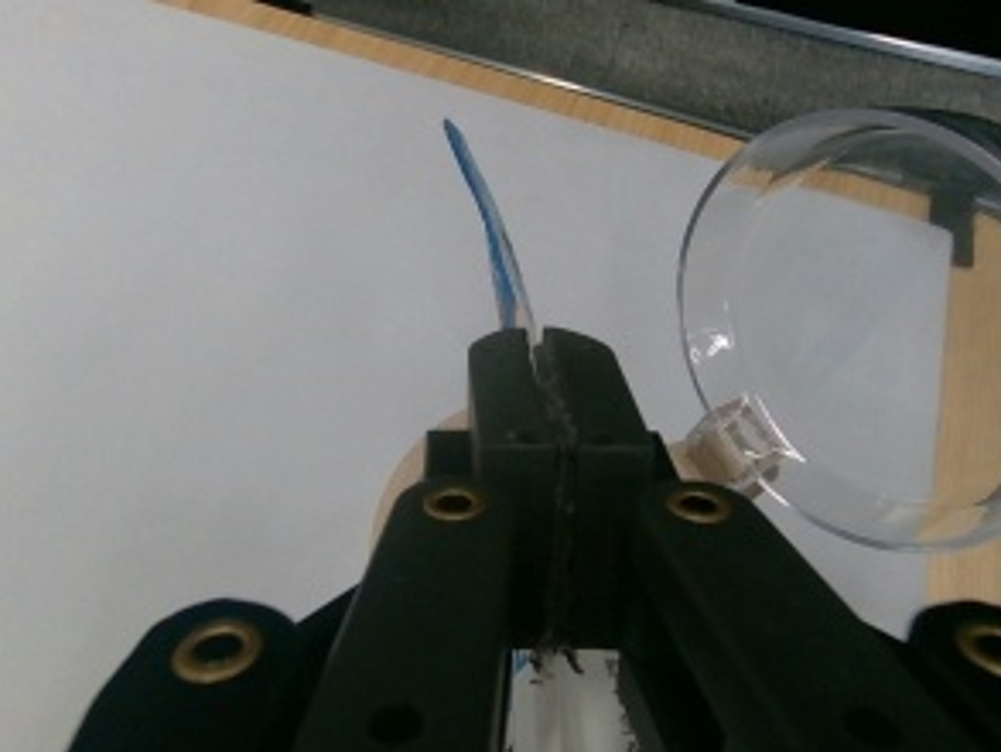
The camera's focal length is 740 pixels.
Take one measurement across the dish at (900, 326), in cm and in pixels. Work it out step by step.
Real size ≈ 7.5 cm
Edges: (908, 107), (908, 548)
Size in pixels = 548 - 107 = 441 px
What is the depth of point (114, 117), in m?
0.340
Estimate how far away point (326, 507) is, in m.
0.266
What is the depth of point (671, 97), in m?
1.146
